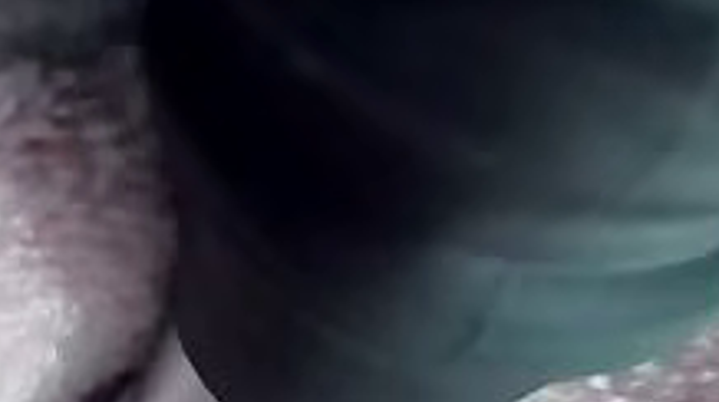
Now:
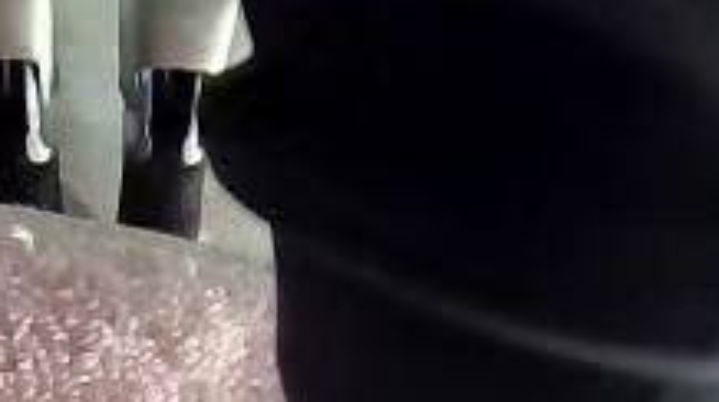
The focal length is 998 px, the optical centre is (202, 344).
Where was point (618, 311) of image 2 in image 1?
on the gripper
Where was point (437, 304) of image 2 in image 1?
on the gripper
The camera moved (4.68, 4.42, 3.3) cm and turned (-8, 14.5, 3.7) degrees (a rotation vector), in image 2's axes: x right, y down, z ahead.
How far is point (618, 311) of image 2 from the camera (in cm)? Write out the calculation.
Same point in image 1: it moves with the camera, so can't triangulate
Estimated depth ~ 5.4 cm
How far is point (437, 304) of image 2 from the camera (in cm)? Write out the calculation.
Same point in image 1: it moves with the camera, so can't triangulate
Estimated depth ~ 6.2 cm
